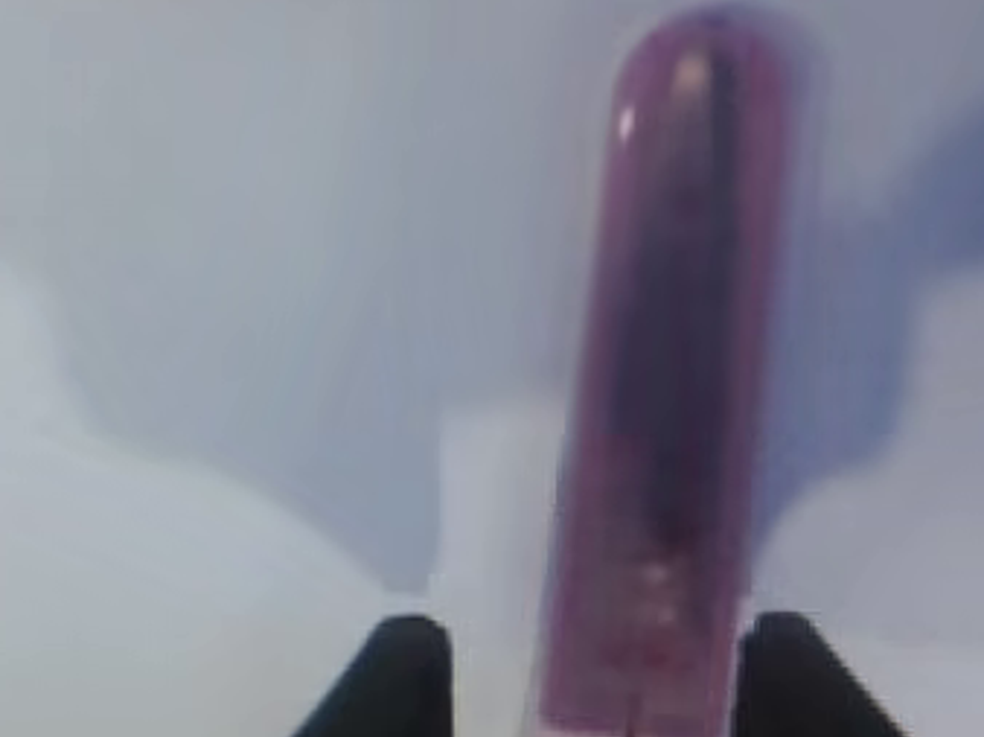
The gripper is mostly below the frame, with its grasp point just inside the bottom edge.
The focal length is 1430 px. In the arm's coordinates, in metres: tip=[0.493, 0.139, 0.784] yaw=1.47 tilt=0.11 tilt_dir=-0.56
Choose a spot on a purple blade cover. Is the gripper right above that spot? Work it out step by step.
Purple blade cover: pixel (668, 330)
Where the gripper would land: (600, 590)
Error right in the picture ≈ 0.005 m
Error up in the picture ≈ 0.027 m
Picture right, in the arm's axes = (cos(yaw), sin(yaw)) = (cos(1.47), sin(1.47)) = (0.101, 0.995)
Picture up, in the arm's axes = (-sin(yaw), cos(yaw)) = (-0.995, 0.101)
Move = error right * picture right + error up * picture up = 0.005 * (0.101, 0.995) + 0.027 * (-0.995, 0.101) = (-0.026, 0.008) m
New position = tip + move = (0.493, 0.139) + (-0.026, 0.008) = (0.467, 0.147) m
Length of the move = sqrt((-0.026)^2 + 0.008^2) = 0.027 m
Lined up (within 0.02 m)? 0.027 >= 0.02, so no
